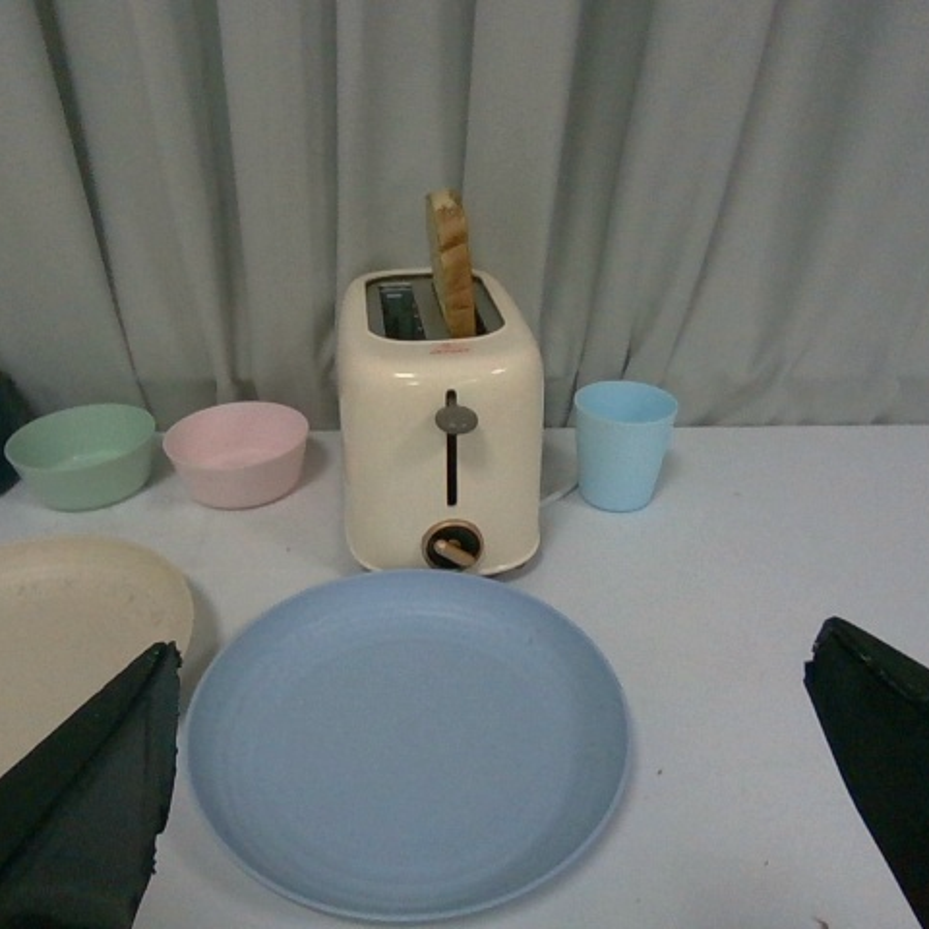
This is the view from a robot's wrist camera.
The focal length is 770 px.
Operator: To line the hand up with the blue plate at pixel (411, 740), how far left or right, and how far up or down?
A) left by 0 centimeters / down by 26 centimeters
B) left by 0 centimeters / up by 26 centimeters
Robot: A
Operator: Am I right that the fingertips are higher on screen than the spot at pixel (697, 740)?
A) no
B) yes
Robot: B
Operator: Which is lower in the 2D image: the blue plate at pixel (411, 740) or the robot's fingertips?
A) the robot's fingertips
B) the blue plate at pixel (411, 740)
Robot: B
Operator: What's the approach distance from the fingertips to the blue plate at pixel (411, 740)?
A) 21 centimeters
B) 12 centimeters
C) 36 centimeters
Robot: A
